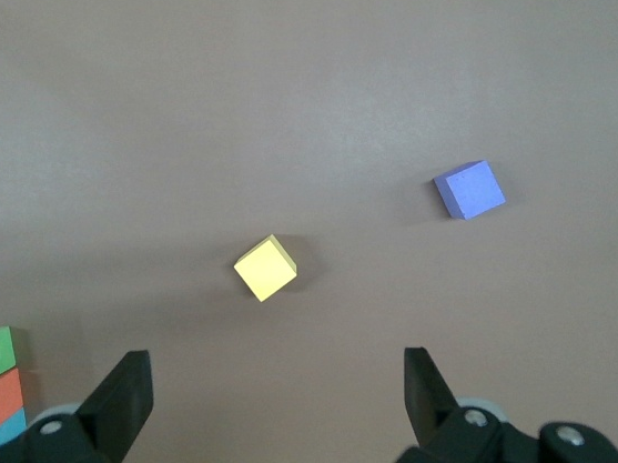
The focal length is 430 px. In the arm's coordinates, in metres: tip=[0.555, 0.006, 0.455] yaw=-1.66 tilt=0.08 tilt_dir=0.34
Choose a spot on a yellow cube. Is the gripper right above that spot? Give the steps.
Yellow cube: pixel (266, 268)
Where the gripper would land: (308, 225)
Error right in the image ≈ -0.054 m
Error up in the image ≈ -0.049 m
Image right, in the arm's axes = (cos(yaw), sin(yaw)) = (cos(-1.66), sin(-1.66)) = (-0.089, -0.996)
Image up, in the arm's axes = (-sin(yaw), cos(yaw)) = (0.996, -0.089)
Move = error right × image right + error up × image up = -0.054 × (-0.089, -0.996) + (-0.049) × (0.996, -0.089) = (-0.044, 0.058) m
New position = tip + move = (0.555, 0.006) + (-0.044, 0.058) = (0.511, 0.064) m
Distance to move = √((-0.044)² + 0.058²) = 0.073 m
Lined up (within 0.02 m)? 0.073 ≥ 0.02, so no
